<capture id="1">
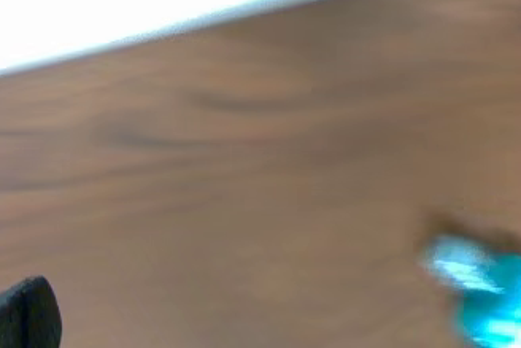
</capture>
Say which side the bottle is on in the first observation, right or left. right
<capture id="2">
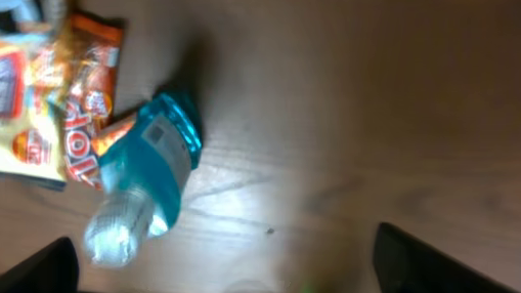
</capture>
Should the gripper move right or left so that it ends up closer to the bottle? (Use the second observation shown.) left
